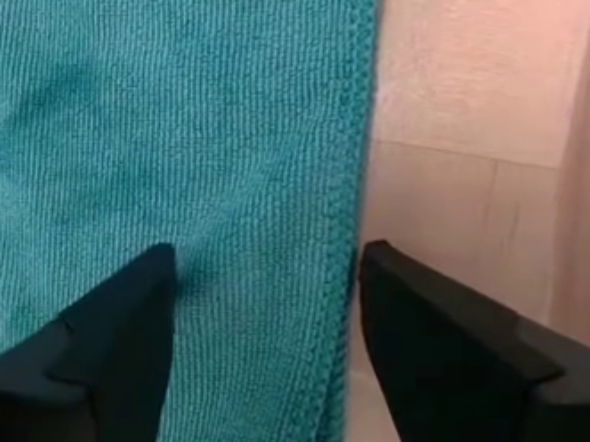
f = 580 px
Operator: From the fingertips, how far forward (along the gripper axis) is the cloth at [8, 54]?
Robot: Around 3.9 cm.
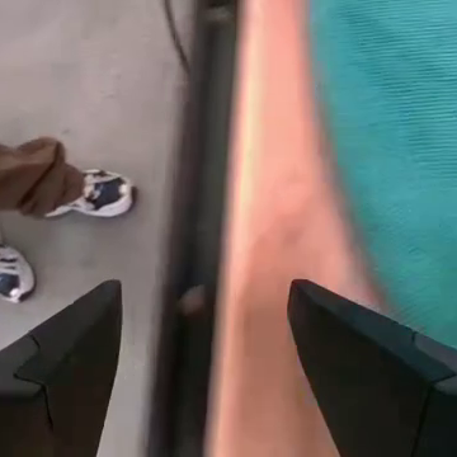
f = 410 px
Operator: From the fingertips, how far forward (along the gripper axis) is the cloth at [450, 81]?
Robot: Around 3.3 cm.
